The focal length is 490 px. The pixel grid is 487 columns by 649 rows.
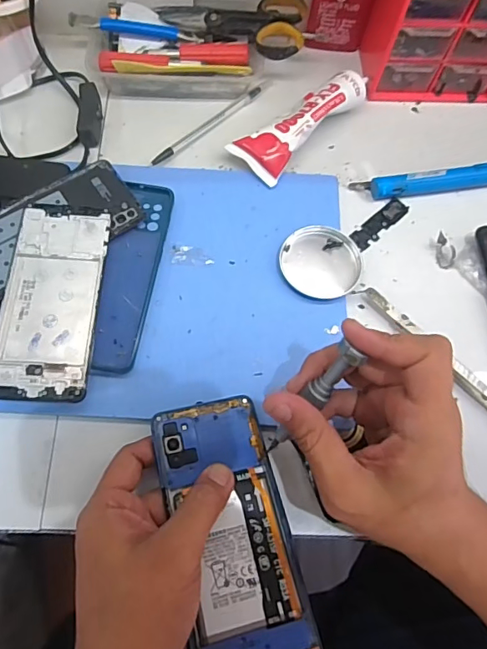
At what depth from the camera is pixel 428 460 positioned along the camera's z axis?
260mm

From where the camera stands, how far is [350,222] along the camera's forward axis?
0.423 meters

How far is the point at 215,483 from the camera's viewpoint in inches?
12.23

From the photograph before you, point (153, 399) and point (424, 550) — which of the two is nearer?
point (424, 550)

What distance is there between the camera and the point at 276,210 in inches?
16.33

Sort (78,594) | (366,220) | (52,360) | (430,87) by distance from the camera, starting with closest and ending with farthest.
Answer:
(78,594) → (52,360) → (366,220) → (430,87)

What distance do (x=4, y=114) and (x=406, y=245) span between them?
389 mm

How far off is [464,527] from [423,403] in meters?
0.079

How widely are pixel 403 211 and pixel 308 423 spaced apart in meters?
0.238

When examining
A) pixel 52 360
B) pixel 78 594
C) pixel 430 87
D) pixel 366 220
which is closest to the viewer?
pixel 78 594

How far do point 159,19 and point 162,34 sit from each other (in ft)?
0.056

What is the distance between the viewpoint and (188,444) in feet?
1.090

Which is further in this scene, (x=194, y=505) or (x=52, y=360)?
(x=52, y=360)

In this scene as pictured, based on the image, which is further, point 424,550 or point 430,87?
point 430,87

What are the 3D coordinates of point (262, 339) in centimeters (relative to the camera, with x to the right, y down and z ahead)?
(1.4, 1.0, 37.4)

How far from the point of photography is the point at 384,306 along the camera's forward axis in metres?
0.388

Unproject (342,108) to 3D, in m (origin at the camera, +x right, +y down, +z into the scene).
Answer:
(0.089, -0.198, 0.434)

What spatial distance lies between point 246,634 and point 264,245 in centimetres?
26.4

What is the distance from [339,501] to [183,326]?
0.168 metres

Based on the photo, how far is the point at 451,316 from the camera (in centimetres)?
40.1

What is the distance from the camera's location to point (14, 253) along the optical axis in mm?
367

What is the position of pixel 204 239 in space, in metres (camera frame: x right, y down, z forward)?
(-0.033, -0.072, 0.403)

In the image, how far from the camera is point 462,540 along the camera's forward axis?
0.931 ft
